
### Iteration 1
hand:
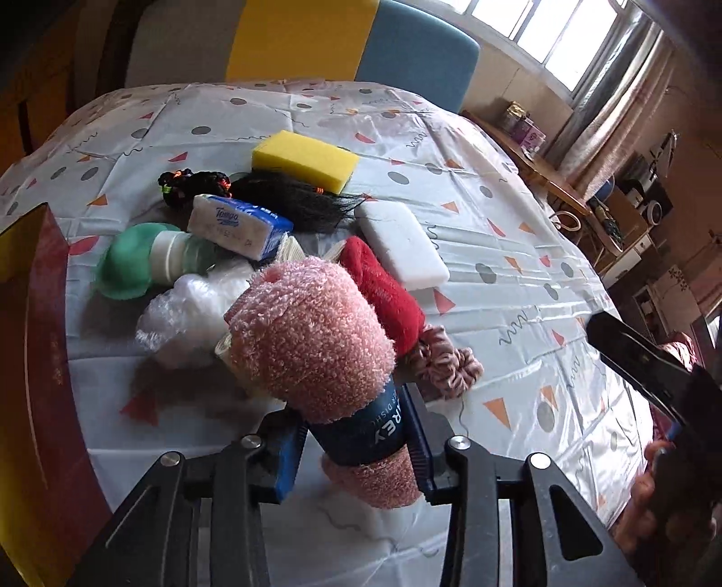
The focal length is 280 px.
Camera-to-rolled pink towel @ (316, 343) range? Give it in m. Judging by eye, the rolled pink towel @ (316, 343) is 0.074 m from the camera.
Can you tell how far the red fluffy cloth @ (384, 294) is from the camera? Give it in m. Looking through the camera, the red fluffy cloth @ (384, 294) is about 0.175 m away.

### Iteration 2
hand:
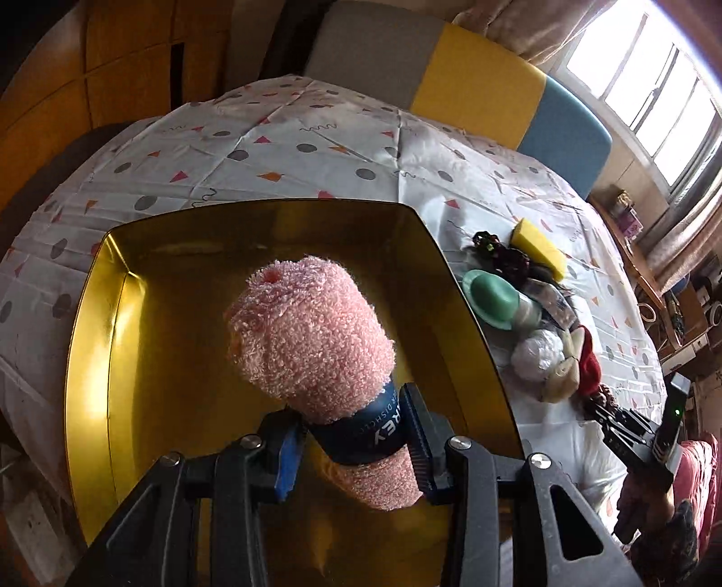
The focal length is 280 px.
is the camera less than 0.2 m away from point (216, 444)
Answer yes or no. Yes.
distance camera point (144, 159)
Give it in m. The distance between the camera and point (144, 159) comes out to 0.278 m.
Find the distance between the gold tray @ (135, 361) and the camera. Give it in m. The gold tray @ (135, 361) has a depth from the camera of 0.160 m.
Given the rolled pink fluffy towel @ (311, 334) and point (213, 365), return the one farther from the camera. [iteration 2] Of the rolled pink fluffy towel @ (311, 334) and point (213, 365), the more remote from the camera is point (213, 365).

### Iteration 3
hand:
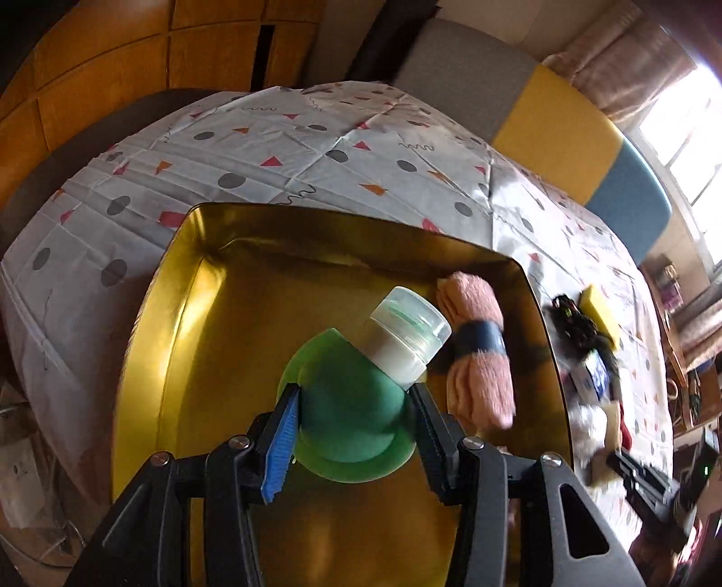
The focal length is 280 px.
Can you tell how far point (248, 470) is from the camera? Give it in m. In camera coordinates, point (248, 470) has a depth of 0.066 m.

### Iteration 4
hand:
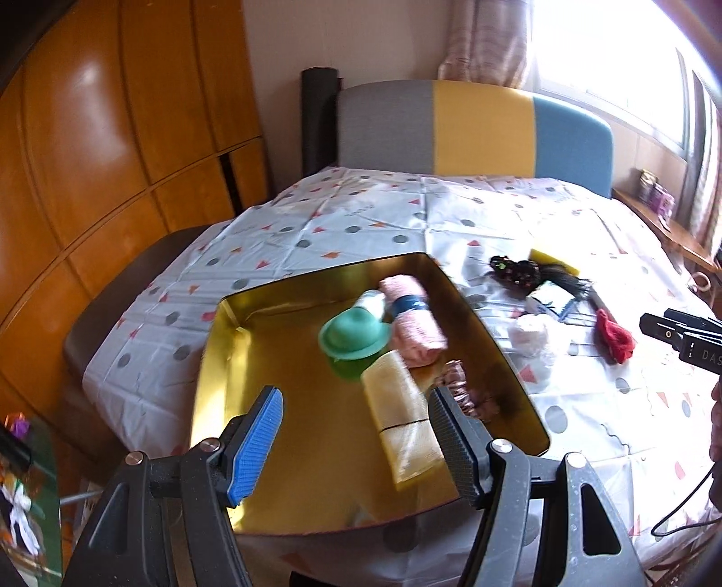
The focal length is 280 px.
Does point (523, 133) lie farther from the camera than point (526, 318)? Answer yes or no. Yes.
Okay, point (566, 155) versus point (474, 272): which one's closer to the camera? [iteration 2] Measured from the camera, the closer of point (566, 155) and point (474, 272) is point (474, 272).
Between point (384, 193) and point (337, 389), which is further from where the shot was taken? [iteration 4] Depth comparison of point (337, 389) and point (384, 193): the farther is point (384, 193).
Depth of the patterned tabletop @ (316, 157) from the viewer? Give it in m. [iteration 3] The range from the camera to the patterned tabletop @ (316, 157) is 0.304 m.
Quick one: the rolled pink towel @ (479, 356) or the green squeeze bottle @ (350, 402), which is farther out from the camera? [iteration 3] Of the green squeeze bottle @ (350, 402) and the rolled pink towel @ (479, 356), the one with the larger depth is the rolled pink towel.
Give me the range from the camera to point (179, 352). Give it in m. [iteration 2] The distance between the camera and point (179, 352) comes out to 0.174 m.
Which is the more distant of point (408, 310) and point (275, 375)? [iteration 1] Measured from the camera, the farther of point (408, 310) and point (275, 375) is point (408, 310).
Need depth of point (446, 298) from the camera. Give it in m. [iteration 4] Point (446, 298) sits 0.312 m from the camera.
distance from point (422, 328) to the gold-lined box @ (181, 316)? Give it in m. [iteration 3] The distance of point (422, 328) from the gold-lined box @ (181, 316) is about 0.162 m.
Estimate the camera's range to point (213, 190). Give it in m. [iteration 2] The depth at point (213, 190) is 0.265 m.
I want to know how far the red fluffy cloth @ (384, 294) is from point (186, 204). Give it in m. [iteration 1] The distance from the red fluffy cloth @ (384, 294) to point (186, 204) is 0.179 m.
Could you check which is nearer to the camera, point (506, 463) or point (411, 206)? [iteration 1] Between point (506, 463) and point (411, 206), the one that comes first in depth is point (506, 463).
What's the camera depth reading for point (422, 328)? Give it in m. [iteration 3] The distance from the camera to point (422, 328) is 0.112 m.
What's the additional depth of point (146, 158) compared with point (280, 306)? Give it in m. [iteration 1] Measured from the camera, point (146, 158) sits behind point (280, 306) by 0.153 m.
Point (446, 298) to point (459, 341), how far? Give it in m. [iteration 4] The real-world distance between point (446, 298) and point (459, 341) is approximately 0.053 m.
